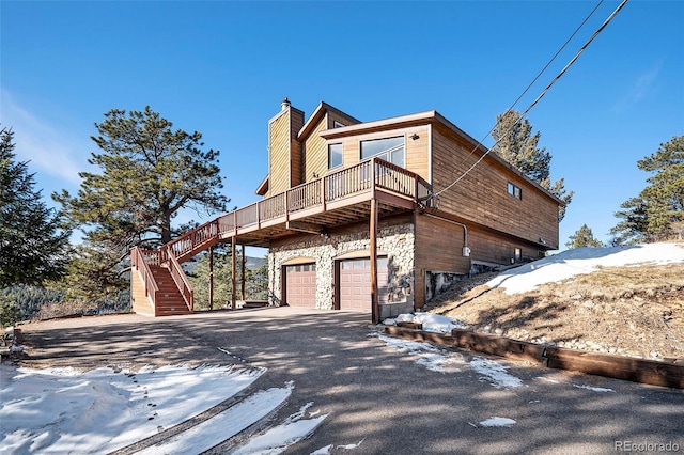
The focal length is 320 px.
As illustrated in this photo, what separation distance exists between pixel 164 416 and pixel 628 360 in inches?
220

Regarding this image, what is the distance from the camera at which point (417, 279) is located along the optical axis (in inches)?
408

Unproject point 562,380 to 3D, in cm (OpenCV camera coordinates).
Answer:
(283, 197, 411)

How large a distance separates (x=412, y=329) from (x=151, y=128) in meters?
21.4

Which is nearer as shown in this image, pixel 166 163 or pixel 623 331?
pixel 623 331

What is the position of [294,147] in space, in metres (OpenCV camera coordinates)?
(-2.40, -4.01, 16.12)

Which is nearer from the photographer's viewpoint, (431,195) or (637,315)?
(637,315)

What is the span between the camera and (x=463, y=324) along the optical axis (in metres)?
7.92

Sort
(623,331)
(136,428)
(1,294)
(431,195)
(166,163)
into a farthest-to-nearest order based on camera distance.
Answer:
(1,294), (166,163), (431,195), (623,331), (136,428)

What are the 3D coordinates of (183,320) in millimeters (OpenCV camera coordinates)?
(-5045, 2973, 10172)

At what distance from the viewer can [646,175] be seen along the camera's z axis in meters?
25.8

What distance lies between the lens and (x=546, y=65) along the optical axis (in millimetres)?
5652

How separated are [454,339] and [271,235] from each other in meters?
11.2

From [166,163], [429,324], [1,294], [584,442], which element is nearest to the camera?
[584,442]

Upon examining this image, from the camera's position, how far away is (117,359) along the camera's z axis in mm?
5555

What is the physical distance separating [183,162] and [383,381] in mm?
20523

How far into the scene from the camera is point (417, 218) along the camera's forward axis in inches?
416

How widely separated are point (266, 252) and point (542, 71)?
1578 centimetres

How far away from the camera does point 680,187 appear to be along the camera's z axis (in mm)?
21297

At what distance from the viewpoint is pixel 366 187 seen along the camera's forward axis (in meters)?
9.66

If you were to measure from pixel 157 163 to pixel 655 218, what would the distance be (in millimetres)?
34355

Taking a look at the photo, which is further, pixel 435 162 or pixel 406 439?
pixel 435 162

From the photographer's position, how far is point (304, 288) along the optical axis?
574 inches
